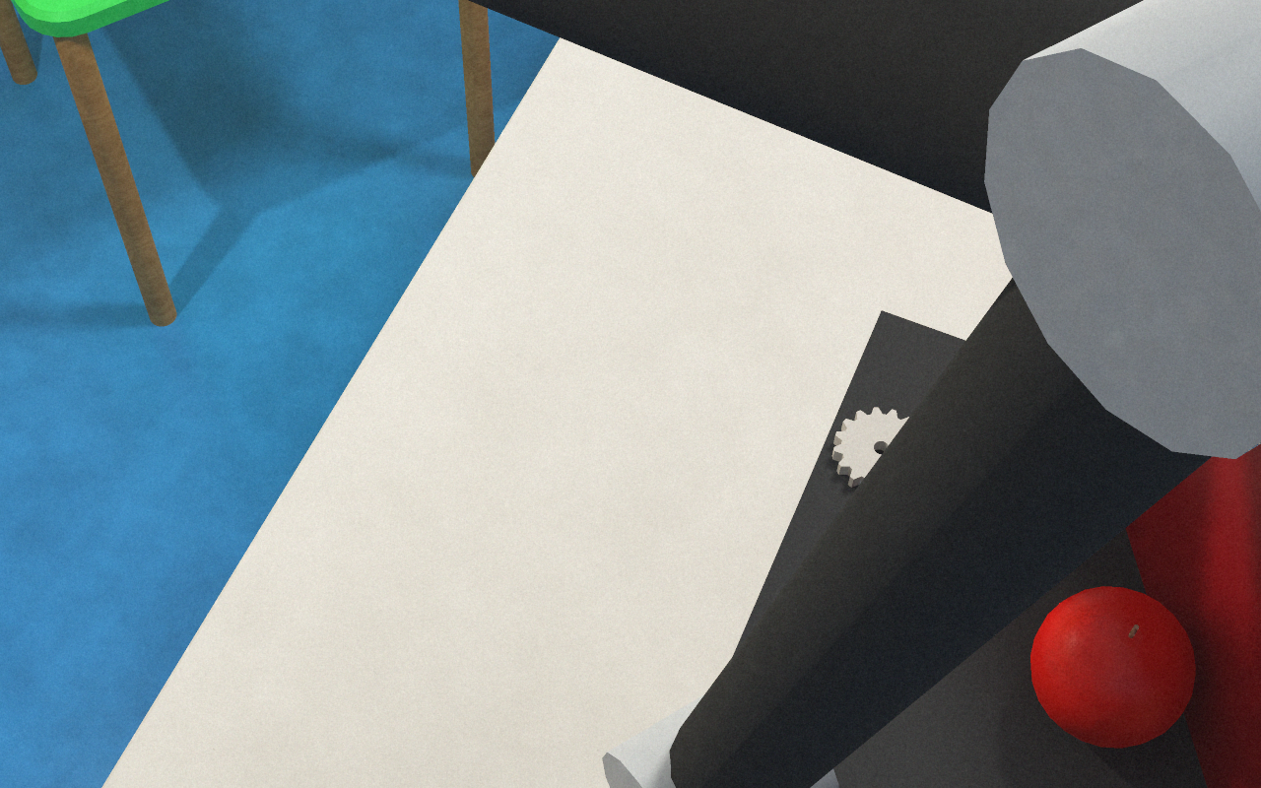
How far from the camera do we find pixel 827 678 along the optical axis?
1.790ft

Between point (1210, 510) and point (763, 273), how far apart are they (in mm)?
308

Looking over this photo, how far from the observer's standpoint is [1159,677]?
878 mm

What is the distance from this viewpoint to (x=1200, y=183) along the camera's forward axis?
26.7 cm

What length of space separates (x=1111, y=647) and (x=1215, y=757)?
0.279 ft

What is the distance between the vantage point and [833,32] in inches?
13.66

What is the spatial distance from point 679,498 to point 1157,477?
64.0 centimetres

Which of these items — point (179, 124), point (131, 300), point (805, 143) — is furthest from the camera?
point (179, 124)

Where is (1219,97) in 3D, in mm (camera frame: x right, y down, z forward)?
(84, -42, 264)

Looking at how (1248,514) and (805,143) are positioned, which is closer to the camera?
(1248,514)

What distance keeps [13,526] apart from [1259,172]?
1.687 m

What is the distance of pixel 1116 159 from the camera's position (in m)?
0.282

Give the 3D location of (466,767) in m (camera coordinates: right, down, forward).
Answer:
(-0.081, 0.185, 0.917)

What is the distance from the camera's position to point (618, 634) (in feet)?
3.139

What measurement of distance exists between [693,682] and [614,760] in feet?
0.523

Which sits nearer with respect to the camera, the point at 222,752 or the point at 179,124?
the point at 222,752

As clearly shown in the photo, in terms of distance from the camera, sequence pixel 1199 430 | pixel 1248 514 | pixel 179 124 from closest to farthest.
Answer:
pixel 1199 430, pixel 1248 514, pixel 179 124

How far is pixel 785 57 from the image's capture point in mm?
359

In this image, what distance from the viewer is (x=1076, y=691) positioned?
0.885 m

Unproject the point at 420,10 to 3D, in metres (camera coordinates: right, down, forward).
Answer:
(-0.245, -0.447, 2.162)

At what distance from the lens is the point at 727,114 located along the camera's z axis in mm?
1143

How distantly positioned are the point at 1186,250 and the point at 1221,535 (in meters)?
0.632

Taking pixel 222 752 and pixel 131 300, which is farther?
pixel 131 300
